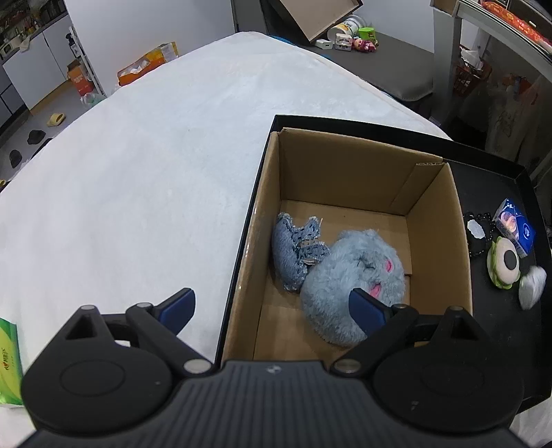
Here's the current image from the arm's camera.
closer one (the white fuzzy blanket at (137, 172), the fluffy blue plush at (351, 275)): fluffy blue plush
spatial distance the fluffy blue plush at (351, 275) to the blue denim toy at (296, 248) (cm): 5.0
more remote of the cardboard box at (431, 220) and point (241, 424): cardboard box at (431, 220)
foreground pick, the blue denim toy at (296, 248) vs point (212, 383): point (212, 383)
